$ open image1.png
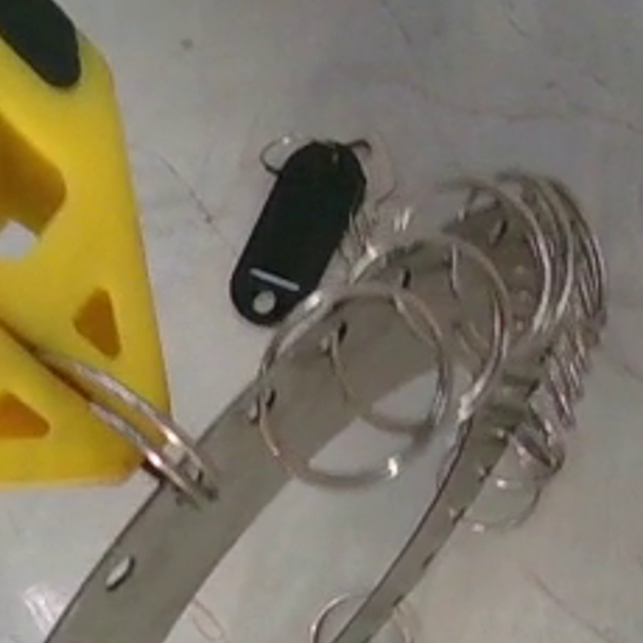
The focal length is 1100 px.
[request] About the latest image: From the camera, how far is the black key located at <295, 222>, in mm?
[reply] 268 mm
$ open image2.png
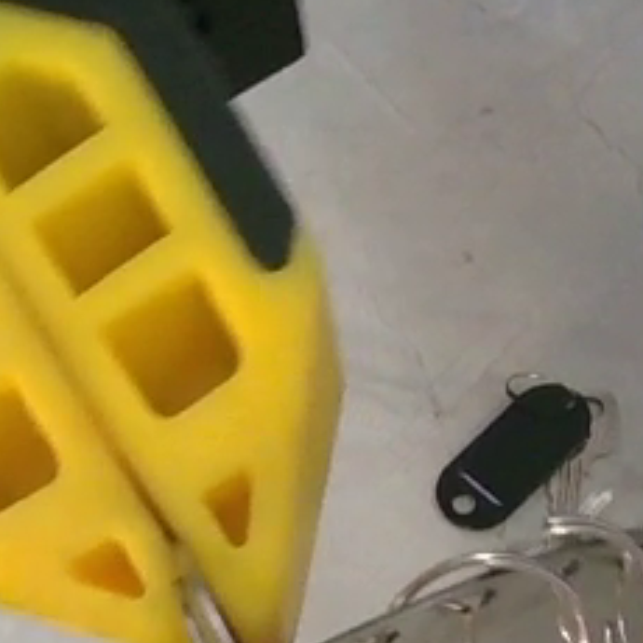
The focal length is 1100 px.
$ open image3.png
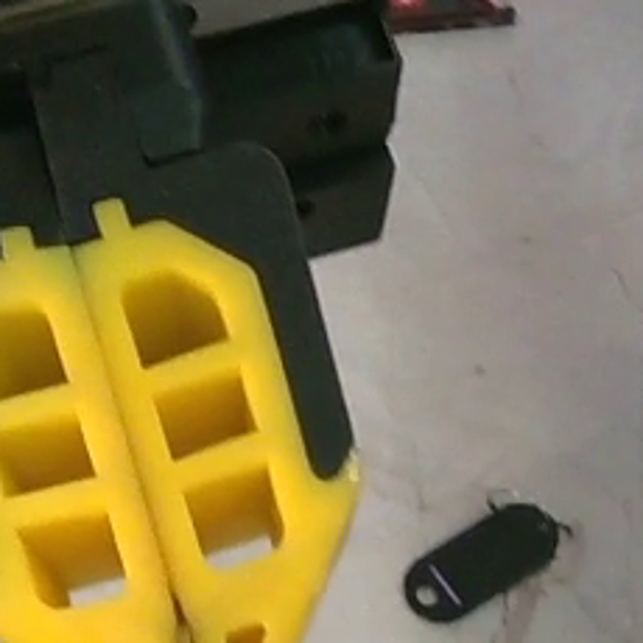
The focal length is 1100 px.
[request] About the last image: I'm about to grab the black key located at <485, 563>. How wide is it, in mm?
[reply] 22 mm
